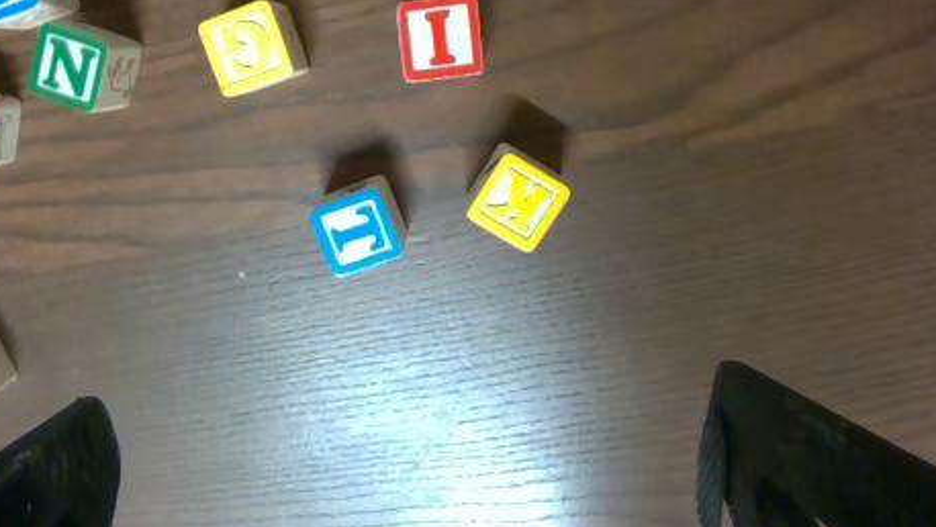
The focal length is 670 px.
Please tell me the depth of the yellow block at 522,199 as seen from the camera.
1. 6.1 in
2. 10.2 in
2
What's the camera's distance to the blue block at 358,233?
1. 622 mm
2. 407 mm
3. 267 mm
3
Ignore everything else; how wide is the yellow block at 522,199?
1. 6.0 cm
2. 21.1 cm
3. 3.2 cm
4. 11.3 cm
3
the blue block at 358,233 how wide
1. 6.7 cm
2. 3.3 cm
2
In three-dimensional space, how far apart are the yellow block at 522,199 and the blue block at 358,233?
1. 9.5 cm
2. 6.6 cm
2
